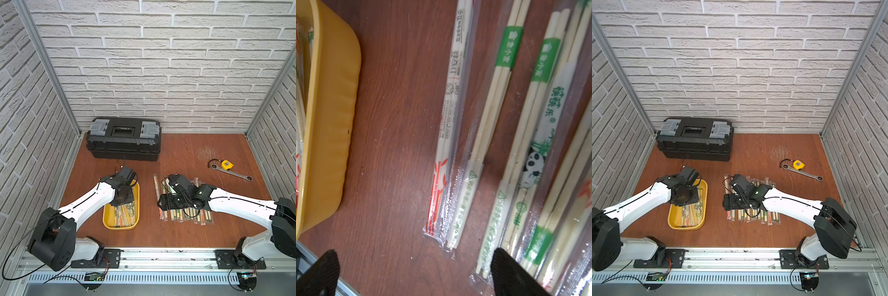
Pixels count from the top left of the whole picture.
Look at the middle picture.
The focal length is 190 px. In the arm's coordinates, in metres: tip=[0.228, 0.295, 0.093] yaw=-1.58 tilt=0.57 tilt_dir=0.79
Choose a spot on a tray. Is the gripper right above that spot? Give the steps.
Tray: pixel (332, 107)
Where the gripper would land: (455, 211)
Gap right in the picture ≈ -0.112 m
Gap up in the picture ≈ 0.087 m
Picture right, in the arm's axes = (cos(yaw), sin(yaw)) = (cos(-1.58), sin(-1.58)) = (-0.009, -1.000)
Picture up, in the arm's axes = (-sin(yaw), cos(yaw)) = (1.000, -0.009)
Move = gap right · picture right + gap up · picture up = -0.112 · (-0.009, -1.000) + 0.087 · (1.000, -0.009) = (0.088, 0.111) m
Goal = tip + move = (0.228, 0.295) + (0.088, 0.111) = (0.316, 0.406) m
Length of the move = √(0.088² + 0.111²) = 0.142 m
Lined up (within 0.02 m)? 0.142 ≥ 0.02, so no
